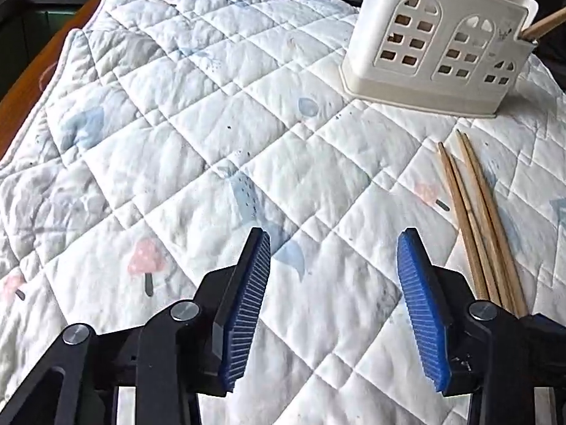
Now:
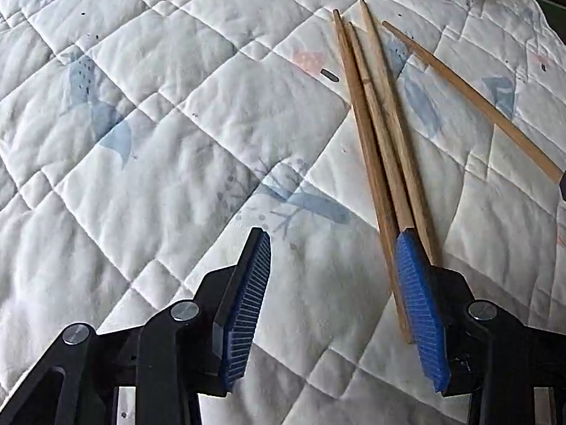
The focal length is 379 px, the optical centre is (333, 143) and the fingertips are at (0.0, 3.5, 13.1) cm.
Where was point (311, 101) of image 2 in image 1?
[433, 229]
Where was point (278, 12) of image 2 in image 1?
[396, 144]
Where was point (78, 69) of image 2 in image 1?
[240, 186]
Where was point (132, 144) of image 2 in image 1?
[305, 261]
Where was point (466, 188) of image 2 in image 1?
[538, 295]
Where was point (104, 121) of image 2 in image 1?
[275, 239]
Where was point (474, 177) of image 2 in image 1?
[544, 285]
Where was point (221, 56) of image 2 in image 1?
[360, 185]
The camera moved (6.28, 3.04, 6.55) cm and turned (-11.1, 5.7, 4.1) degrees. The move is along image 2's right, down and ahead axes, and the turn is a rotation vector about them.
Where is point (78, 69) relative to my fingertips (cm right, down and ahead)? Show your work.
Same point in image 1: (240, 186)
Lens distortion: too large to triangulate
Depth ≈ 18.7 cm
Right of the camera ≈ -15.3 cm
Down from the camera ≈ -4.4 cm
From the fingertips = (right, down, depth) − fingertips = (-15.3, -4.4, 18.7) − (0.0, 3.5, 13.1) = (-15.3, -7.9, 5.6) cm
Between the fingers? no
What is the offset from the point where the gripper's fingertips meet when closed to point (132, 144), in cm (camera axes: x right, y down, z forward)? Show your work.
Same point in image 1: (305, 261)
Lens distortion: too large to triangulate
Depth ≈ 17.0 cm
Right of the camera ≈ -10.0 cm
Down from the camera ≈ 0.1 cm
From the fingertips = (right, down, depth) − fingertips = (-10.0, 0.1, 17.0) − (0.0, 3.5, 13.1) = (-10.0, -3.4, 3.9) cm
Between the fingers? no
